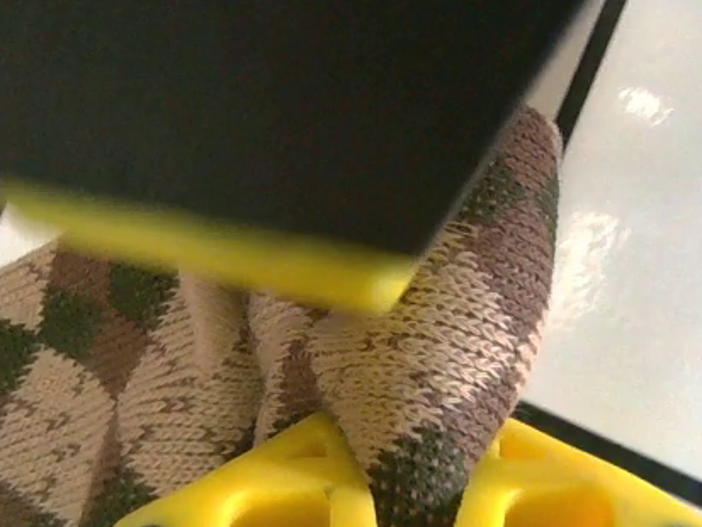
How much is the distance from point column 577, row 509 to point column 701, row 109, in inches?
3.1in
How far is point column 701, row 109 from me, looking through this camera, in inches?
4.5in
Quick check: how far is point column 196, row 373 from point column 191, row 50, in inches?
2.9in
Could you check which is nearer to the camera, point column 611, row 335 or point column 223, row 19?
Point column 223, row 19
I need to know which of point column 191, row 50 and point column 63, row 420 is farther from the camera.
Point column 63, row 420
